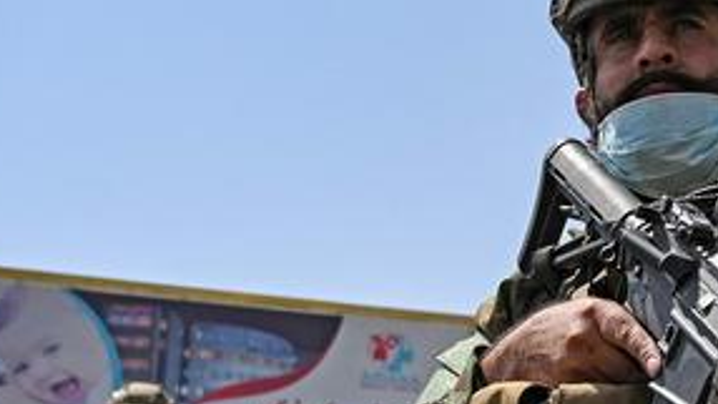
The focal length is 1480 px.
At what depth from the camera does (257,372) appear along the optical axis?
26.3 meters

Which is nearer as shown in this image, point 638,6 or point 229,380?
point 638,6

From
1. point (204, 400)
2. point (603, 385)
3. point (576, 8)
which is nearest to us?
point (603, 385)

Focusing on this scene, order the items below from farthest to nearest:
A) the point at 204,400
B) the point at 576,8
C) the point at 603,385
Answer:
the point at 204,400 > the point at 576,8 > the point at 603,385

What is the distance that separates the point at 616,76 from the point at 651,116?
0.13 m

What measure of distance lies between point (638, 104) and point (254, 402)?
24.1m

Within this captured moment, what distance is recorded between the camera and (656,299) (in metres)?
2.24

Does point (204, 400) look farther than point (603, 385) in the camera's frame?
Yes

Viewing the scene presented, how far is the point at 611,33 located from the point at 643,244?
0.57 meters

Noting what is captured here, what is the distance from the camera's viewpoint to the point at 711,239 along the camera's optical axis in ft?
6.97

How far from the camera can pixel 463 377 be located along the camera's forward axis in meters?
2.54

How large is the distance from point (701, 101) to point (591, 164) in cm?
23

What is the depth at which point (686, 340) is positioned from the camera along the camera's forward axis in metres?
2.10

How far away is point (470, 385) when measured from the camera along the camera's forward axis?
2516mm

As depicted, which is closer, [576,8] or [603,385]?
[603,385]

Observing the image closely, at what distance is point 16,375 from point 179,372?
286 centimetres

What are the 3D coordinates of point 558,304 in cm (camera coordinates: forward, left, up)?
(242, -33, -17)

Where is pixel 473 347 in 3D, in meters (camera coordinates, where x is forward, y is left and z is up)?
(2.66, -0.21, -0.26)

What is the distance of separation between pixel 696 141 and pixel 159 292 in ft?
78.9

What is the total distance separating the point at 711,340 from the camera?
6.62ft

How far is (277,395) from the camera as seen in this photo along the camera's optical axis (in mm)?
26407

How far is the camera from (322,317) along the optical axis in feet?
89.1

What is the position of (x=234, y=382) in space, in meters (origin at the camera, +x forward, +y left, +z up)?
(26.13, 2.21, -3.22)
